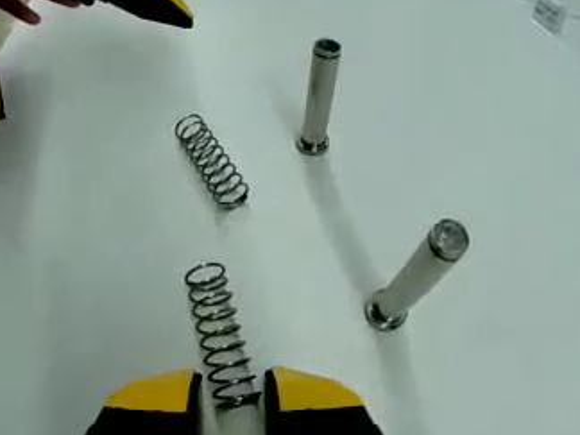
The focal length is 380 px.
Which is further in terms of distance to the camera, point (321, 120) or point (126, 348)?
point (321, 120)

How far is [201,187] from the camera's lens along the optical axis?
0.168 metres

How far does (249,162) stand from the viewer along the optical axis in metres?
0.180

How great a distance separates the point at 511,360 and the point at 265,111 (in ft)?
0.573

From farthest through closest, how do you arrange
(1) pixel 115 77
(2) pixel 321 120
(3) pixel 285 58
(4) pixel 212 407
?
(3) pixel 285 58 → (1) pixel 115 77 → (2) pixel 321 120 → (4) pixel 212 407

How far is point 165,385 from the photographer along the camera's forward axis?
0.095 metres

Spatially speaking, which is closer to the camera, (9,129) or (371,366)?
(371,366)

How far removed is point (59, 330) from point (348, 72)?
21.6 cm

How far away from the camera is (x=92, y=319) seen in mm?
128

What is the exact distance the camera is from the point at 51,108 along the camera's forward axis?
19.2cm

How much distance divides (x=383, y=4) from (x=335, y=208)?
241mm

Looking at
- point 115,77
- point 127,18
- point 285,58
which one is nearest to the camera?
point 115,77

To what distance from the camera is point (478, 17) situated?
31.8cm

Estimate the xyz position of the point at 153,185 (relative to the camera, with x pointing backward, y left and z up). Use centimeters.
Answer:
(-16.6, 6.3, 1.5)

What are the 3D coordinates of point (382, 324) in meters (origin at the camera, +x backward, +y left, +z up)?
(-0.138, -0.036, -0.041)

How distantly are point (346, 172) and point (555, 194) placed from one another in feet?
0.449

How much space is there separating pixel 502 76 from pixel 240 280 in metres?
0.259

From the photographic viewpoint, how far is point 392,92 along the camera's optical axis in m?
0.222

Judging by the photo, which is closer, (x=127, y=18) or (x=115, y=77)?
(x=115, y=77)

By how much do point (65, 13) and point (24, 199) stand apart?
0.230 meters

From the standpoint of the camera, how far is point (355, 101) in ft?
0.698

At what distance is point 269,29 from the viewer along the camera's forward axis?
254mm

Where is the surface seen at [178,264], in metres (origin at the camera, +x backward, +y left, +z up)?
(-0.146, 0.044, -0.019)
